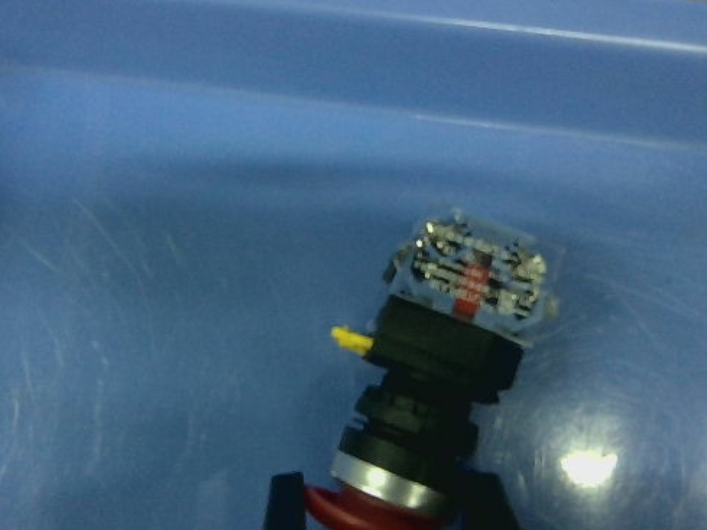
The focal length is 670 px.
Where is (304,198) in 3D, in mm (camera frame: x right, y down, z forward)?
(-13, -18, 178)

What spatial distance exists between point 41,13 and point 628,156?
155 mm

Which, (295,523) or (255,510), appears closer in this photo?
(295,523)

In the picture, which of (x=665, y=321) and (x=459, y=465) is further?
(x=665, y=321)

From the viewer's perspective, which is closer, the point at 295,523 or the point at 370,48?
the point at 295,523

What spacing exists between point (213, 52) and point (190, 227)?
0.04m

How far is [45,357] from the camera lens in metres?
0.17

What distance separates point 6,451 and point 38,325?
3.2 cm

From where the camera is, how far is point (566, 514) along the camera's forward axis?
0.546ft

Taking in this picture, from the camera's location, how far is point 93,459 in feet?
0.54

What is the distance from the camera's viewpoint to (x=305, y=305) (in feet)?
0.57

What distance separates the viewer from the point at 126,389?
169mm

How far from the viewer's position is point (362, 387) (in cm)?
17.0

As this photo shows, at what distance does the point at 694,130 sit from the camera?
0.580 feet

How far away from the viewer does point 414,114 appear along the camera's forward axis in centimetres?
18.1

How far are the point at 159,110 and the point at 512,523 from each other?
134 mm

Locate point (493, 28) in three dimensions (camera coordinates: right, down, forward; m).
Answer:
(0.032, -0.055, 0.156)

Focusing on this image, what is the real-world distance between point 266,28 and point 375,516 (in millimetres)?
115

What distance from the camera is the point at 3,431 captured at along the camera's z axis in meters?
0.17

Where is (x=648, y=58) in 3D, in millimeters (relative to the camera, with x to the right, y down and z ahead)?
(69, -48, 159)

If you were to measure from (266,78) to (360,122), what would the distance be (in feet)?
0.09
